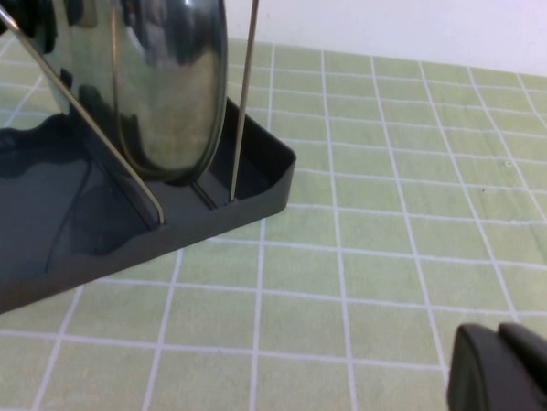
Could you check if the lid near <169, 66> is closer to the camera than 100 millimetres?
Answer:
no
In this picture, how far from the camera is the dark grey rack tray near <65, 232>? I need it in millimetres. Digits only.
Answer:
330
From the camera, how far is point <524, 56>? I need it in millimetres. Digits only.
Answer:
565
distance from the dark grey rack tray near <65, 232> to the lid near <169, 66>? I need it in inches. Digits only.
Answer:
5.9
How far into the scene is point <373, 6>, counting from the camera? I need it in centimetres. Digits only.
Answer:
53.9
